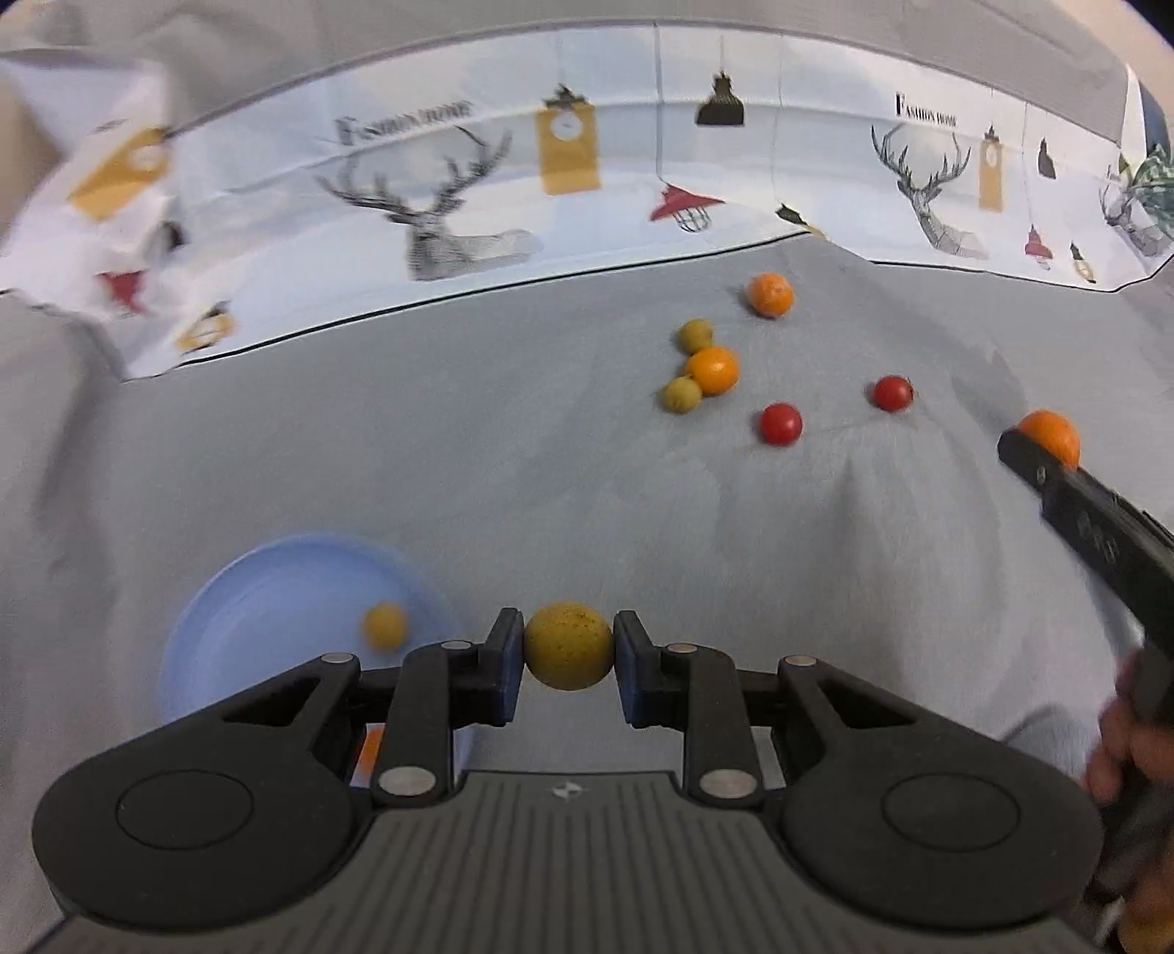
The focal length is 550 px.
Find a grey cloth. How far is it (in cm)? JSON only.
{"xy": [439, 456], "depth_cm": 35.5}
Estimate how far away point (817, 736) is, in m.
0.069
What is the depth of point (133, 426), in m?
0.344
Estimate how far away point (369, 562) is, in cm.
29.3
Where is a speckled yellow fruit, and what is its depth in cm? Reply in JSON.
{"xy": [569, 646], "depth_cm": 12.5}
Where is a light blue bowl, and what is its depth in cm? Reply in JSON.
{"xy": [243, 587], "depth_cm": 28.6}
